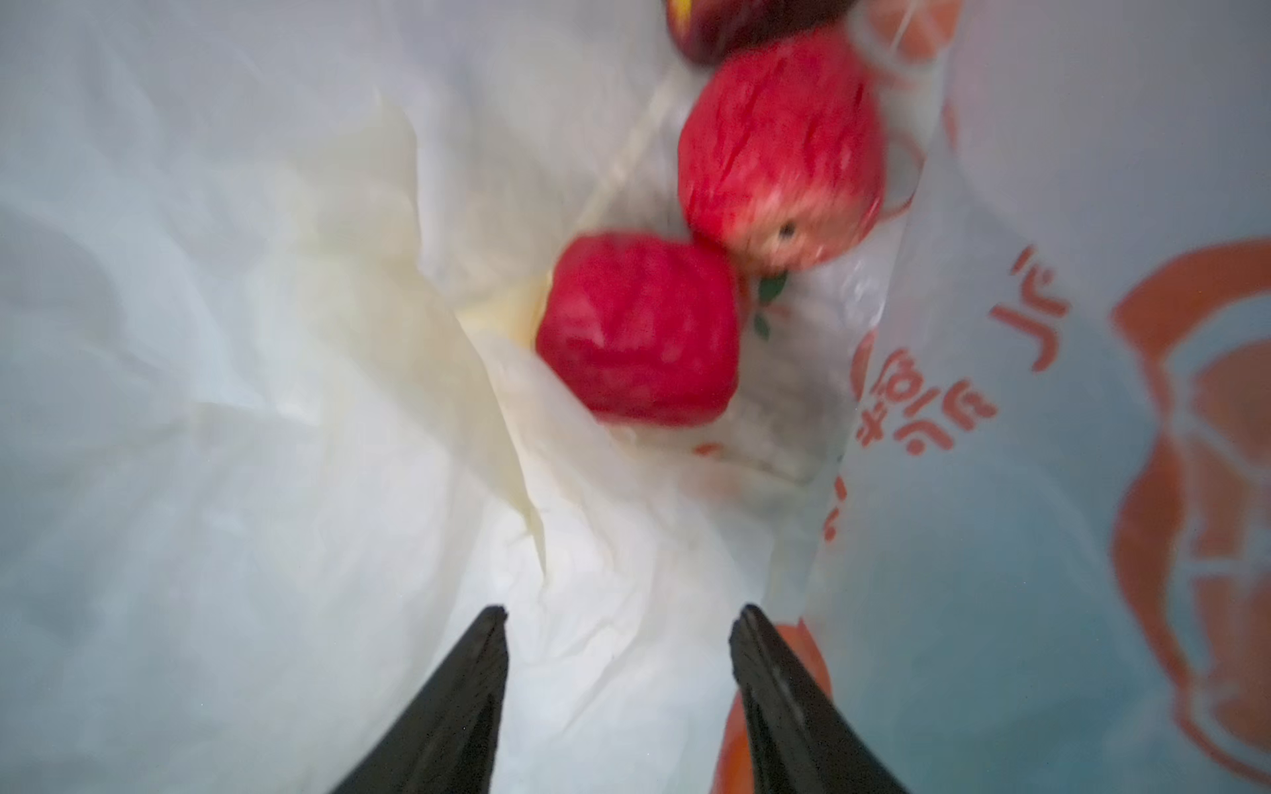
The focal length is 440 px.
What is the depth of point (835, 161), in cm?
13.8
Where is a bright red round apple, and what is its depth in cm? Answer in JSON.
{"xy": [638, 329], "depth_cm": 13.5}
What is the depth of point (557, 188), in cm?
20.4
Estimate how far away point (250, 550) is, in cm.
22.2
